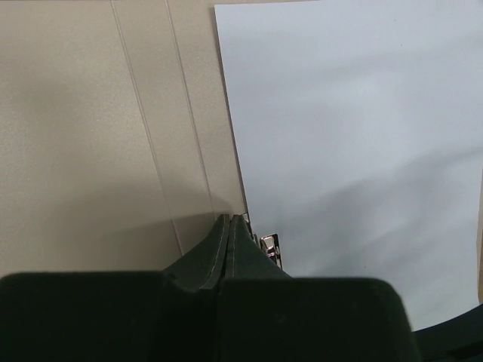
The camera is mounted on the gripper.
Where's the white sheet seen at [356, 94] relative to the claw, left or right?
Answer:
right
would 3 cm of forward travel leave the gripper short of the white sheet
Answer:
yes
